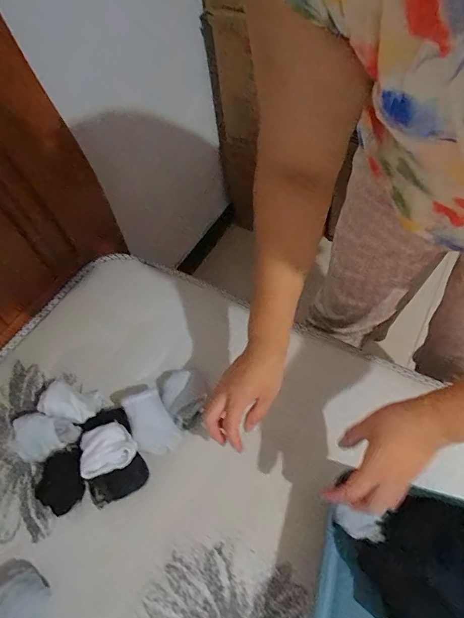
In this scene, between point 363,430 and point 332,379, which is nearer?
point 363,430

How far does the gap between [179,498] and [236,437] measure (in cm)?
15.0

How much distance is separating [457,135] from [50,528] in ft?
2.137

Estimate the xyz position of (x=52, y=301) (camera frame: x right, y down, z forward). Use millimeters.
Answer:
(-359, -15, 777)

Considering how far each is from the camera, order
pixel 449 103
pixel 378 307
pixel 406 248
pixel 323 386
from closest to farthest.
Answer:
pixel 449 103, pixel 406 248, pixel 323 386, pixel 378 307

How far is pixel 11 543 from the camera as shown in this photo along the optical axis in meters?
0.548

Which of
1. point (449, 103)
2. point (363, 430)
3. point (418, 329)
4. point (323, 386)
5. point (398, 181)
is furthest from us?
point (418, 329)

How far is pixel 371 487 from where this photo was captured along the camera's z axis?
0.407 meters

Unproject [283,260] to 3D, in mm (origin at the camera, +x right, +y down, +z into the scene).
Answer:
(61, -58, 462)

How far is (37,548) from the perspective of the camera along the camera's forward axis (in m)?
0.532

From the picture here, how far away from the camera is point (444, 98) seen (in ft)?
0.804

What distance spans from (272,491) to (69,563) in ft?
0.928

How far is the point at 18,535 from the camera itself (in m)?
0.552

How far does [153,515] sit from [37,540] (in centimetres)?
16.3

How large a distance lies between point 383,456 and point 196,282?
0.471m

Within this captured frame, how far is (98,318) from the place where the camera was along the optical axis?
757 mm

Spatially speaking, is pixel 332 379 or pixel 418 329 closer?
pixel 332 379

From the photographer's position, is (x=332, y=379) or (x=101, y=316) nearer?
(x=332, y=379)

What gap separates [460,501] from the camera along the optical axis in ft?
1.549

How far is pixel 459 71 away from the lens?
226mm

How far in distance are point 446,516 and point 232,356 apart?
370 millimetres

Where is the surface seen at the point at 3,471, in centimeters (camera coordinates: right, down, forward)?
(-35.3, 25.1, 60.0)

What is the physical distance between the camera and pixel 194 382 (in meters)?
0.615
